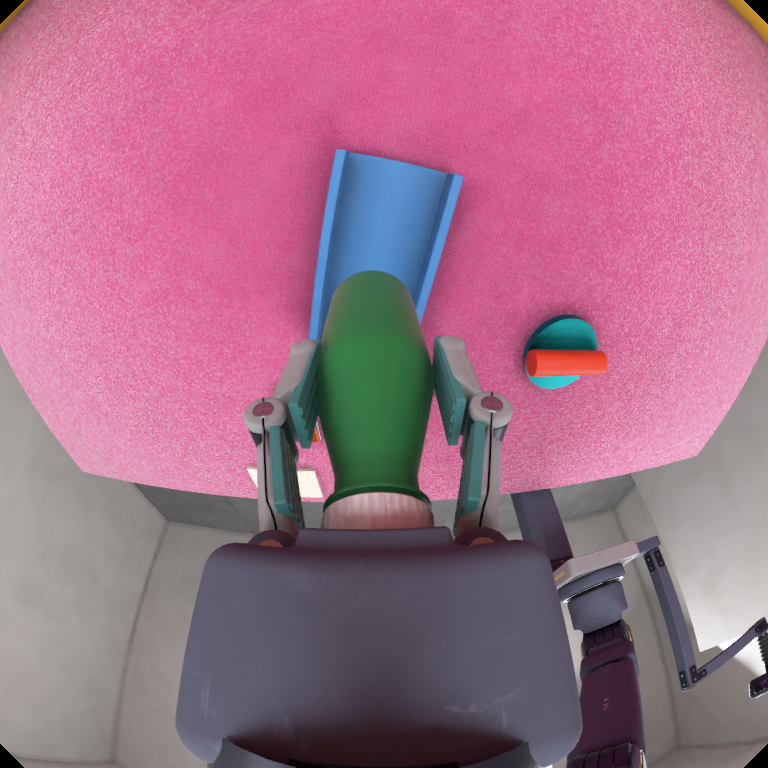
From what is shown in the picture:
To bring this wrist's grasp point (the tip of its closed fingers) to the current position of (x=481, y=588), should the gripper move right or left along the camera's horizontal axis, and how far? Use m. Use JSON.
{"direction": "right", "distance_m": 0.019}

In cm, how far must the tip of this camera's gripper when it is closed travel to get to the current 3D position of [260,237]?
27.9

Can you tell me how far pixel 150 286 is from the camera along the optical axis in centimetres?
33.9

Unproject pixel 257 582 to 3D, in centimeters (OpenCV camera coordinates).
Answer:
(-2.3, 3.5, 4.6)

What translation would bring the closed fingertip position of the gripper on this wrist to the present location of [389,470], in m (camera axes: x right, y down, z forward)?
(0.004, 0.029, -0.046)

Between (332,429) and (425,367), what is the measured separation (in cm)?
4.7

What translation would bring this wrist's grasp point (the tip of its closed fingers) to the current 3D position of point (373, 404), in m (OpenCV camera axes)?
(-0.001, 0.010, -0.030)

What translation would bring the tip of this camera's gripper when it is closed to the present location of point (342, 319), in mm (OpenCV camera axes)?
(-17, -26, 7)

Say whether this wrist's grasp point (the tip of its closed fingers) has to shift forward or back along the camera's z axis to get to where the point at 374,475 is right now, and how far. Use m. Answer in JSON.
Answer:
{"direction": "back", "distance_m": 0.048}

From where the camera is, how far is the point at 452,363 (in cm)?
12.0

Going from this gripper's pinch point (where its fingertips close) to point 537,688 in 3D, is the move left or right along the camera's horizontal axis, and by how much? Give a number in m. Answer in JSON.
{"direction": "right", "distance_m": 0.026}

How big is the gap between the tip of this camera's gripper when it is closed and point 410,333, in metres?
0.023

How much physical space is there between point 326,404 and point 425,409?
0.037 meters

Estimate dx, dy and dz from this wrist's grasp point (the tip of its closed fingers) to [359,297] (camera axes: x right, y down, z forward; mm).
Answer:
(-10, -41, 21)

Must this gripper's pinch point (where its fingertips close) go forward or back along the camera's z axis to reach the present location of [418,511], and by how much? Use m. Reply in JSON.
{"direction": "back", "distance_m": 0.056}

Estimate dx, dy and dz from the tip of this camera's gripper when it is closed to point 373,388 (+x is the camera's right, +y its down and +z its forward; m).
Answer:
(-0.001, 0.005, -0.027)

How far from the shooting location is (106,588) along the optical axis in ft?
4.584

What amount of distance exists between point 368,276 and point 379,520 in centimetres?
14.7

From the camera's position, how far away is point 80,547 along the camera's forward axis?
1.284 meters

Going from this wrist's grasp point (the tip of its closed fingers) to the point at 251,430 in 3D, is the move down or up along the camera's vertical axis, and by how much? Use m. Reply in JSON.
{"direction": "down", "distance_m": 0.019}
